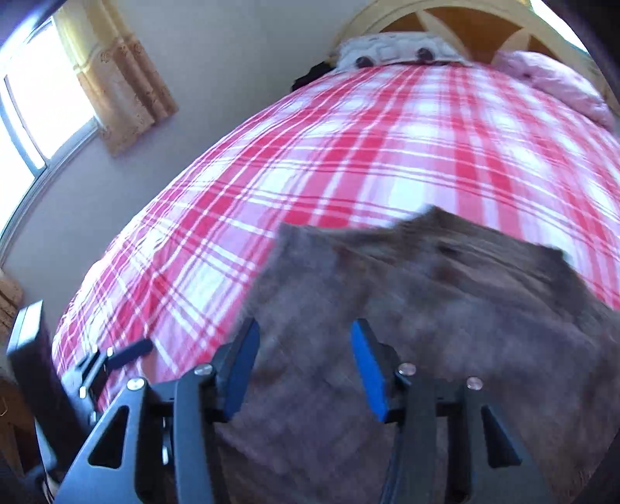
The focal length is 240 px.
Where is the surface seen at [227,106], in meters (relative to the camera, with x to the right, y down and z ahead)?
(-0.466, -0.982, 1.182)

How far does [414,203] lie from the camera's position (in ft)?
0.63

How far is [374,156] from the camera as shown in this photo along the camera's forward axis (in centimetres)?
25.6

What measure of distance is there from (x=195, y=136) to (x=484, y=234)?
1.41 metres

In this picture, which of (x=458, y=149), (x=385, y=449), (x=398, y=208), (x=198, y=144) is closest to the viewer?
(x=385, y=449)

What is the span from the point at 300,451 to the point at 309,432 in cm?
1.4

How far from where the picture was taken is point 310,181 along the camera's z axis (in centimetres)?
26.6

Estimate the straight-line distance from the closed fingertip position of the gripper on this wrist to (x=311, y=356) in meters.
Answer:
0.02

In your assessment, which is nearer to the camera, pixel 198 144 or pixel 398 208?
pixel 398 208

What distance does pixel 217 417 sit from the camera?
0.06m

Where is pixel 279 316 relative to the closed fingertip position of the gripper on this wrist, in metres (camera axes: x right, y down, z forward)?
(-0.017, -0.001, 0.032)

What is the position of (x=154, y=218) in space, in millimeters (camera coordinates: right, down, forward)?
(-268, -83, 361)

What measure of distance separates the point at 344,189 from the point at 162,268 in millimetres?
236

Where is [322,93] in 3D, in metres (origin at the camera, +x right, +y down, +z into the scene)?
(0.054, -0.477, 0.535)

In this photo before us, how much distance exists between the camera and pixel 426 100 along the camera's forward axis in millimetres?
360

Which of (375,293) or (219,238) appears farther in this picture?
(219,238)

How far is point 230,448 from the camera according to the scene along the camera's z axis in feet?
0.39

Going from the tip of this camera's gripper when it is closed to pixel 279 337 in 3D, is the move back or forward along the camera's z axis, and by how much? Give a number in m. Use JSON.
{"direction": "forward", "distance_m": 0.024}

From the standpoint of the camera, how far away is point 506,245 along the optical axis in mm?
134

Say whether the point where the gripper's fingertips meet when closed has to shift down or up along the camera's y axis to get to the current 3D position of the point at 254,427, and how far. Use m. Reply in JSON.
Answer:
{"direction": "down", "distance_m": 0.068}

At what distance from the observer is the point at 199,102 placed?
102.9 centimetres

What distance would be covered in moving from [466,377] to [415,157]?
23.3 cm

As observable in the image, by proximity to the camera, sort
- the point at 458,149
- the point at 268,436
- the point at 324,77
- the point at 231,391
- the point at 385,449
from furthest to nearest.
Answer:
the point at 324,77 > the point at 458,149 > the point at 268,436 > the point at 385,449 > the point at 231,391

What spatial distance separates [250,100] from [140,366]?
164.9 cm

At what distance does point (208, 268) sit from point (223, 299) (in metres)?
0.05

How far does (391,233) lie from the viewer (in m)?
0.17

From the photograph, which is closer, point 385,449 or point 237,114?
point 385,449
